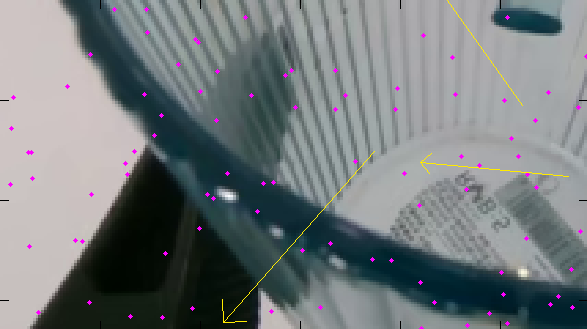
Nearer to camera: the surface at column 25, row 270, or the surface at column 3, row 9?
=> the surface at column 3, row 9
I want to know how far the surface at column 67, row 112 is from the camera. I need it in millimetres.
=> 373 millimeters
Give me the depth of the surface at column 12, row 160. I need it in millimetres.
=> 395 millimeters
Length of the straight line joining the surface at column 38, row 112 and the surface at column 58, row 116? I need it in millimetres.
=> 10 millimeters
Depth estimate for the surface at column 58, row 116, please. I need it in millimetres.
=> 376 millimeters
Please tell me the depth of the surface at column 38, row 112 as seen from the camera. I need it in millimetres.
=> 378 millimeters
